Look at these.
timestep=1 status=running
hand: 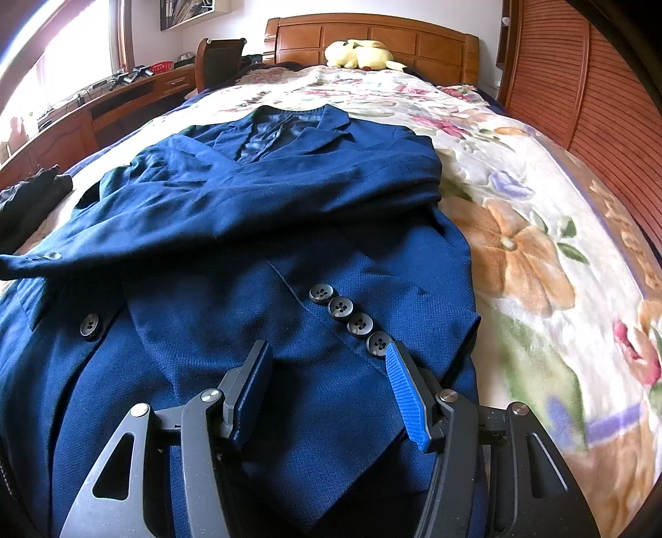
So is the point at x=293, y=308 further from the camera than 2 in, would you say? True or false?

True.

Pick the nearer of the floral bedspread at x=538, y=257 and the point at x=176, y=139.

floral bedspread at x=538, y=257

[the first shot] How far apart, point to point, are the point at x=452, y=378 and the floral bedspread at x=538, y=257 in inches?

6.9

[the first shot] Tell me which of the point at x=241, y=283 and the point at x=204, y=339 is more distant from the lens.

point at x=241, y=283

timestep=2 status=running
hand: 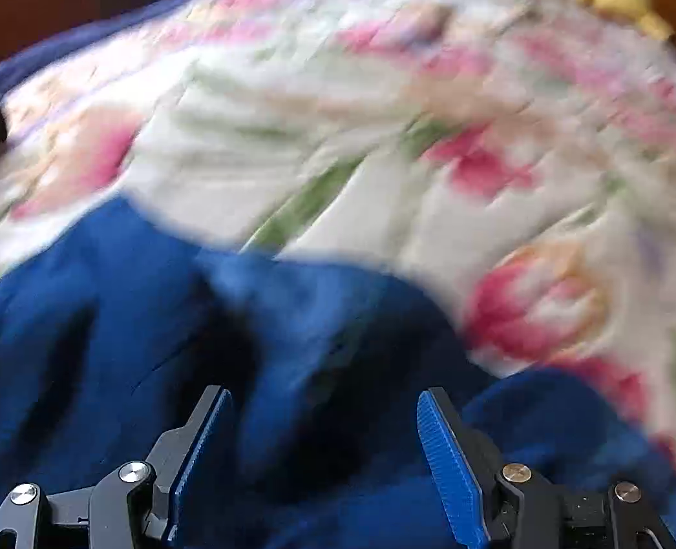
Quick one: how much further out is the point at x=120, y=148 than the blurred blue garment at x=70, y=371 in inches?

6.4

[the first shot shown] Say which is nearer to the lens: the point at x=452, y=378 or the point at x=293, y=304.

point at x=452, y=378

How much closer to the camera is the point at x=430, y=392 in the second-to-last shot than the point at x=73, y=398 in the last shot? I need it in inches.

3.3

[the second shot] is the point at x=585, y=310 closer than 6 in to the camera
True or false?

False.

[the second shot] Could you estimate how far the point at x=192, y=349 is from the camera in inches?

7.2

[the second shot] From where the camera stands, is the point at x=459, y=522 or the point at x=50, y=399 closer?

point at x=459, y=522

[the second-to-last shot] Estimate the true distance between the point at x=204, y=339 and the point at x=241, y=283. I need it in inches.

1.7

